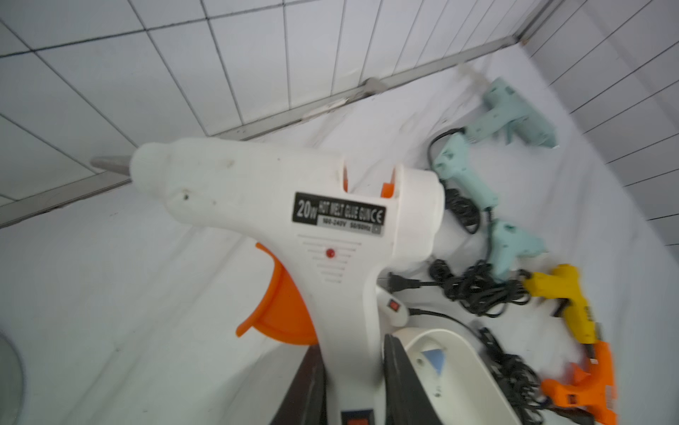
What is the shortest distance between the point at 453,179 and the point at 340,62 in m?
0.240

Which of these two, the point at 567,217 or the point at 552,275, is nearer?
the point at 552,275

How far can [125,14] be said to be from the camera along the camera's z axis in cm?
18.2

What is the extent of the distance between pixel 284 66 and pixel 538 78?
56.4 cm

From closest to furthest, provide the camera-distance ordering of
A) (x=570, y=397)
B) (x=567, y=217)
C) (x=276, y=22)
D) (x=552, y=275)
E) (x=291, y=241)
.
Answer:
1. (x=291, y=241)
2. (x=276, y=22)
3. (x=570, y=397)
4. (x=552, y=275)
5. (x=567, y=217)

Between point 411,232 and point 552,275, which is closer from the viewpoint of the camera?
point 411,232

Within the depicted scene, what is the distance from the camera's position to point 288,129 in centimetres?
35.8

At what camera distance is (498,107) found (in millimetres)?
422

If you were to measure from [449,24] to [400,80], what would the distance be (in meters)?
0.115

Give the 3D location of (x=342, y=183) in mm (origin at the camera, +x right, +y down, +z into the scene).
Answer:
(-2, -8, 73)

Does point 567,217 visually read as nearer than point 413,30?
No

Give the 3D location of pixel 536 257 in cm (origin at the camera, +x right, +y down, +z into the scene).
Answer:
(30.6, 6.8, 39.0)

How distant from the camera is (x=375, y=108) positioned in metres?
0.400

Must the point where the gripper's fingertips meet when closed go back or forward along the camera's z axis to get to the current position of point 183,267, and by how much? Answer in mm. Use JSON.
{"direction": "forward", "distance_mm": 182}

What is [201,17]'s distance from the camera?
0.687ft

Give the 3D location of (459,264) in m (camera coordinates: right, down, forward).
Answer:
(0.165, 0.072, 0.357)

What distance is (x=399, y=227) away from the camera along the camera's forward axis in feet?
0.241

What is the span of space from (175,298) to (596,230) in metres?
0.681

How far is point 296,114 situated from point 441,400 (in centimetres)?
42.0

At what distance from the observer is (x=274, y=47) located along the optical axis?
27.0cm

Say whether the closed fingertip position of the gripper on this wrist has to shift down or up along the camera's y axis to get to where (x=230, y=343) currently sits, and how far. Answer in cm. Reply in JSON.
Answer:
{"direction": "down", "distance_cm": 8.7}

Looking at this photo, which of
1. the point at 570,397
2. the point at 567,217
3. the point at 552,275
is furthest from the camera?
the point at 567,217

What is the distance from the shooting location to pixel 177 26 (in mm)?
205

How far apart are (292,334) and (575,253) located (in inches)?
20.80

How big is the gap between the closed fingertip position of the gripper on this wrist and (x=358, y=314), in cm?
3.0

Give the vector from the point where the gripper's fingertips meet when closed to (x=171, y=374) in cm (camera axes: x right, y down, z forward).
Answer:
(-18.7, 10.9, 15.5)

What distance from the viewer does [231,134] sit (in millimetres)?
336
